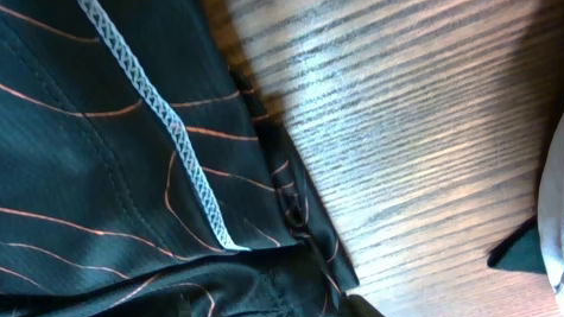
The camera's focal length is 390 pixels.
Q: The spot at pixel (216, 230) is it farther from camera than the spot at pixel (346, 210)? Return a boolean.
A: false
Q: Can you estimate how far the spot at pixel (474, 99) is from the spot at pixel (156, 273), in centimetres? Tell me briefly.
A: Looks like 11.3 centimetres.
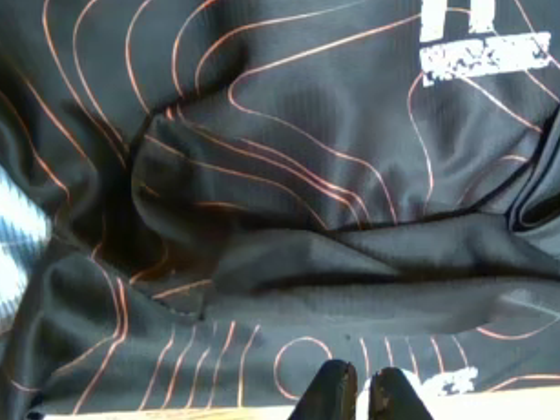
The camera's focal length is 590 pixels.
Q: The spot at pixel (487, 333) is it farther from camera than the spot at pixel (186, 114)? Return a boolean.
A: true
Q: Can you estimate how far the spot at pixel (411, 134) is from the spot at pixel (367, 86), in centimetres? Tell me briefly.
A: Looks like 2.3 centimetres.
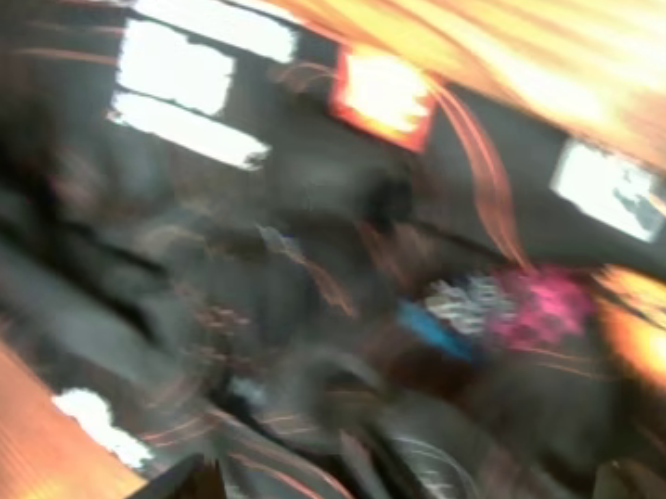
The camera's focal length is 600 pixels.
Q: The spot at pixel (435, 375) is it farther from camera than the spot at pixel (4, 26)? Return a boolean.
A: false
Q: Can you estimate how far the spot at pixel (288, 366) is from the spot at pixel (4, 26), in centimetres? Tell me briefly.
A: Looks like 18.7 centimetres.
